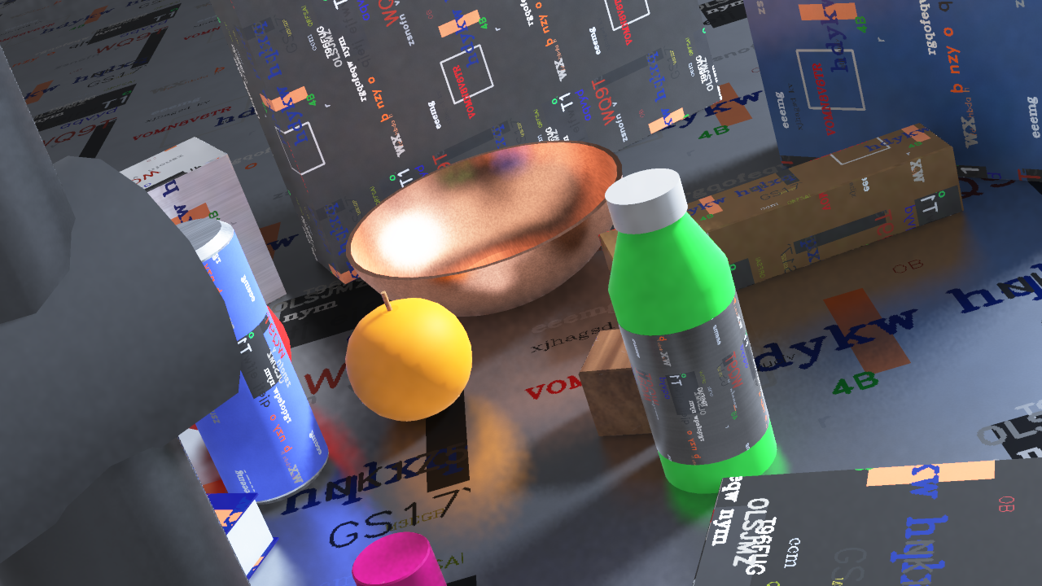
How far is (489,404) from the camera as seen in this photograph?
0.718 metres

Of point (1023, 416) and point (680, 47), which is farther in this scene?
point (680, 47)

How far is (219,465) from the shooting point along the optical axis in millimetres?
692

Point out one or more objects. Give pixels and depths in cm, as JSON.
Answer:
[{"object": "bottle", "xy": [685, 337], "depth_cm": 56.5}]

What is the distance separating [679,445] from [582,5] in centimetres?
40.4

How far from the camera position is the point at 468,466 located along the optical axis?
2.210 feet

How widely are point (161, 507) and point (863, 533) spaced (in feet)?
0.703

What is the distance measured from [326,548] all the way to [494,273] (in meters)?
0.174

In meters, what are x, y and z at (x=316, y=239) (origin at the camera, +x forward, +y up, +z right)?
(0.914, 0.034, -0.130)

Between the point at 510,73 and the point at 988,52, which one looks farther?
the point at 510,73

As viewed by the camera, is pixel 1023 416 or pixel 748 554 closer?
pixel 748 554

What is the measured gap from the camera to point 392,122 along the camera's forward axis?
0.880 meters

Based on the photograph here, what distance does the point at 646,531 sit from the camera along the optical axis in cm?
59.1

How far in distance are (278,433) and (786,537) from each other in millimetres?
306

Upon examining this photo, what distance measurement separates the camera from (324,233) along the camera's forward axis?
88.3cm

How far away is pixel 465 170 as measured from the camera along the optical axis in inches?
34.85

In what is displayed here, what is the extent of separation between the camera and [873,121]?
798 millimetres

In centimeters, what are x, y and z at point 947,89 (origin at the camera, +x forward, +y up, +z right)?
(75.6, 10.7, 22.4)
